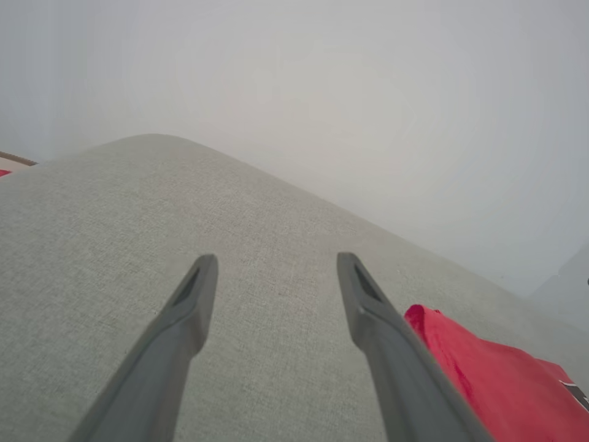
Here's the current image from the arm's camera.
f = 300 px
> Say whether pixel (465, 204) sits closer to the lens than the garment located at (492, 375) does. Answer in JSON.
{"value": false}
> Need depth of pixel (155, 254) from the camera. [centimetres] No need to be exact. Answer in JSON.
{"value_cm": 27}
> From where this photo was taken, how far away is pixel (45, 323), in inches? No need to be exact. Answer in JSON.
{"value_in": 8}
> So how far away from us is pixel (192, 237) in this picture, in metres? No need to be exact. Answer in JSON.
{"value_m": 0.30}
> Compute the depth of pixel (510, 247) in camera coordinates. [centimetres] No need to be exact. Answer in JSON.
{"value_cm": 77}
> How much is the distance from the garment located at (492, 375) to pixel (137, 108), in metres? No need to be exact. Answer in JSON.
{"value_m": 0.83}
